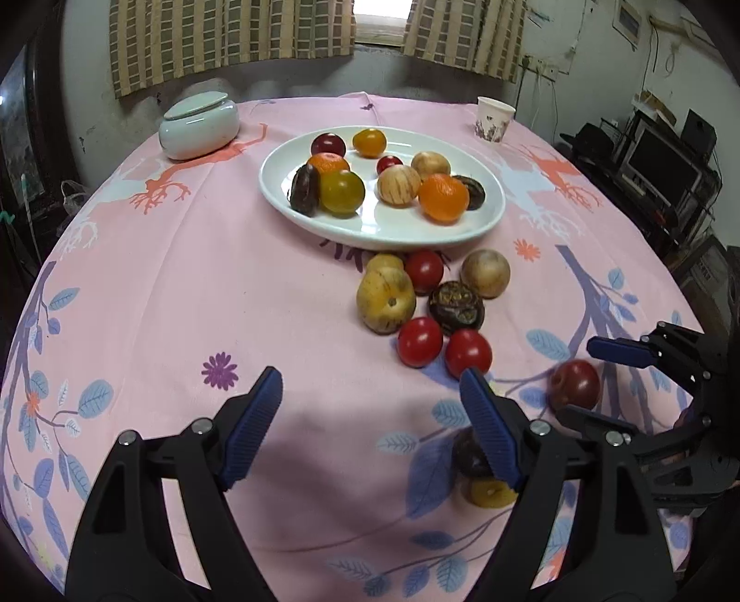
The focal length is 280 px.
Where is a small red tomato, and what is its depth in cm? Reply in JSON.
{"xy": [420, 337], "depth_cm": 16.4}
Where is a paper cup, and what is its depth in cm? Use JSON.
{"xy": [494, 114], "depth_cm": 38.6}
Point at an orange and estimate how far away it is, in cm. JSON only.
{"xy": [443, 195], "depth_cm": 23.2}
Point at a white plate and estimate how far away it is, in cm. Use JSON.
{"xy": [379, 226], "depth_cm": 24.5}
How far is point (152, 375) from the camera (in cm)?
14.4
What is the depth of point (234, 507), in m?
0.11
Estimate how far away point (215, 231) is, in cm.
23.3
